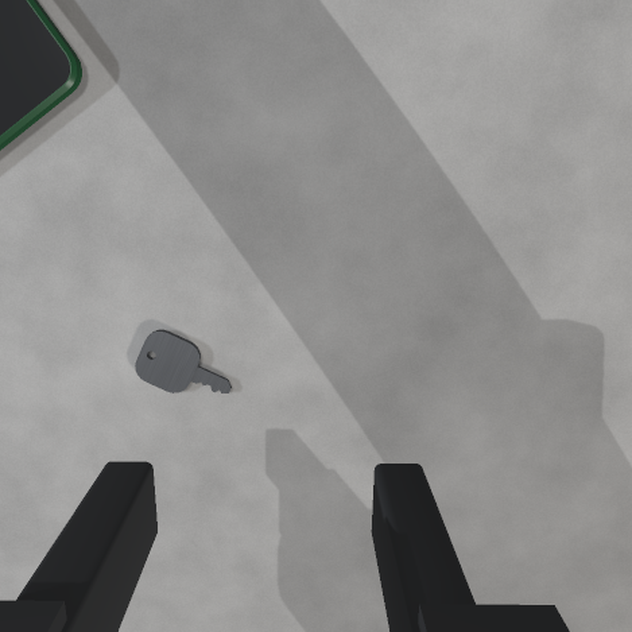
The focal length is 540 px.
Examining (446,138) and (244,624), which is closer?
(446,138)

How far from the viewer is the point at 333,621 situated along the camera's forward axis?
280 mm

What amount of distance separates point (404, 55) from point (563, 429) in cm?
17.9

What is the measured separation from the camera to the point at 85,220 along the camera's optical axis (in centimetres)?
22.7

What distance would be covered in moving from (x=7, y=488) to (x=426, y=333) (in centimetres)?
21.4

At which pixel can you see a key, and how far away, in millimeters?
(175, 364), 241 millimeters

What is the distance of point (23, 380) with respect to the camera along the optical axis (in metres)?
0.24

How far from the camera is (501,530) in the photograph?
0.875 ft

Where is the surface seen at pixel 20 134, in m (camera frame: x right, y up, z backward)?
(-0.120, 0.074, -0.216)

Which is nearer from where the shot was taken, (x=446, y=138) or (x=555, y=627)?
(x=555, y=627)

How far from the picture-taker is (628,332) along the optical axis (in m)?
0.24

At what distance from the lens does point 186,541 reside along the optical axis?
0.876 feet

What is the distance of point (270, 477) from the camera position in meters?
0.26

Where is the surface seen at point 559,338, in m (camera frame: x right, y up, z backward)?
(0.108, -0.010, -0.242)

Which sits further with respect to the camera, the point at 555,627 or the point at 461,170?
the point at 461,170

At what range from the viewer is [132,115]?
21.6cm

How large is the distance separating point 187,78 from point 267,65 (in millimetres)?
32

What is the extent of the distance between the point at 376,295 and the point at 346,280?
15 mm
